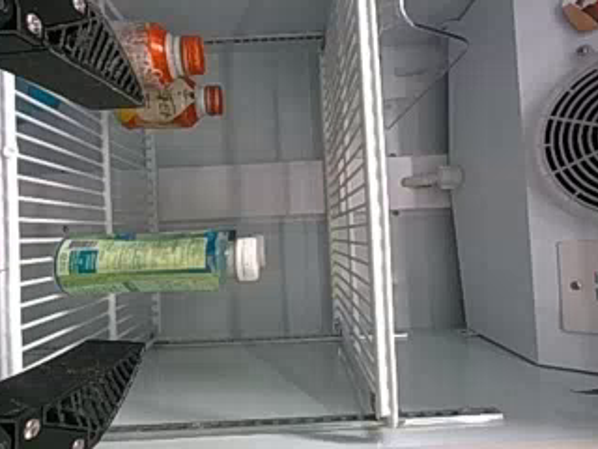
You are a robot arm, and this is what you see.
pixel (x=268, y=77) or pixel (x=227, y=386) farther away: Pixel (x=268, y=77)
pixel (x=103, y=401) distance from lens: 5.6in
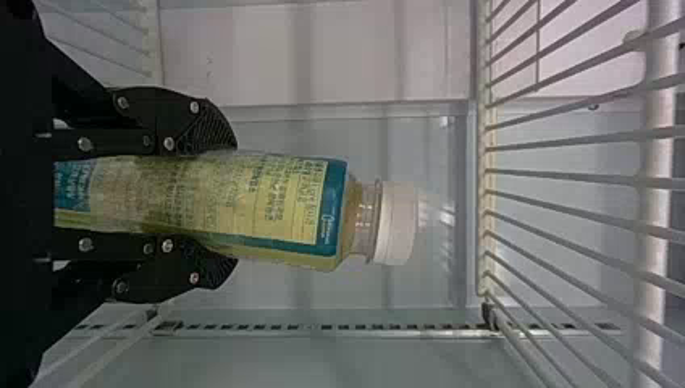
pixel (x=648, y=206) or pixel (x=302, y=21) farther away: Pixel (x=302, y=21)
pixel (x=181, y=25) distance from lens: 11.8in
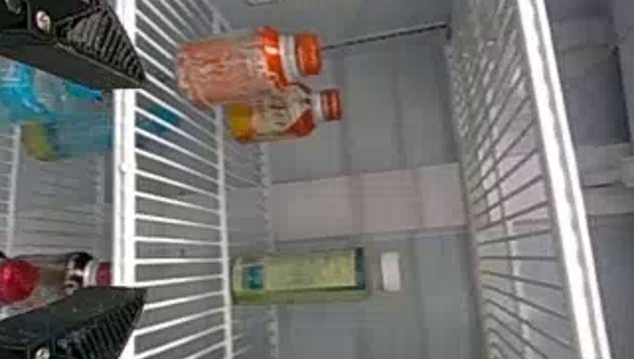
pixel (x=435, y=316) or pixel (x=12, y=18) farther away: Pixel (x=435, y=316)
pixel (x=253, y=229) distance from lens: 24.7in
